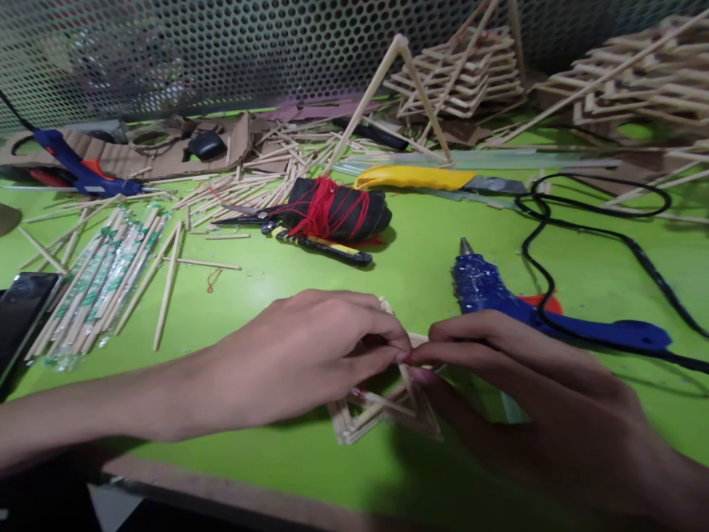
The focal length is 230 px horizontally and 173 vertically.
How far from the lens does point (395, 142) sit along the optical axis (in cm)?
31.4

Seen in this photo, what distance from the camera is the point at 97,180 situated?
0.230m

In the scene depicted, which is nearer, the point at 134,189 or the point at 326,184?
the point at 326,184

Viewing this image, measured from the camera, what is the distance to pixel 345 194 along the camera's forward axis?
8.19 inches

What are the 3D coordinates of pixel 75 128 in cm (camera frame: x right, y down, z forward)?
(-44.2, -30.3, 25.6)

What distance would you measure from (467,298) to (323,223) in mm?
145

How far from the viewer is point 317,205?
19.3 centimetres

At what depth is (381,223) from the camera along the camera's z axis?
0.752 feet

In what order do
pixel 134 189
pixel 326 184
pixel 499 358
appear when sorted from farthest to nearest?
pixel 134 189, pixel 326 184, pixel 499 358

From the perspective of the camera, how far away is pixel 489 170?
0.302m

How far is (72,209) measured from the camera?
24.2 cm

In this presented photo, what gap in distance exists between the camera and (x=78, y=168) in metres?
0.215

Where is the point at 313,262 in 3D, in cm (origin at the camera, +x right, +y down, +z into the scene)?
(-4.4, -0.5, 25.1)

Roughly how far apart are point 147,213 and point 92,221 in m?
0.099

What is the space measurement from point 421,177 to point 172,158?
35.4 cm

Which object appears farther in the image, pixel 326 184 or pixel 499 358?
pixel 326 184

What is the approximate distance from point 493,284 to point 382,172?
0.182 m

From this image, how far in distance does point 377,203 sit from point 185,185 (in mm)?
279

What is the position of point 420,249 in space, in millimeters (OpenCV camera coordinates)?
(63, -23, 268)

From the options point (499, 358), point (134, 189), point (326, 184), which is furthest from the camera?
point (134, 189)

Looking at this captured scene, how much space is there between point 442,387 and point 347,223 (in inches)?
6.43

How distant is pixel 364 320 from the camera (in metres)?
0.115
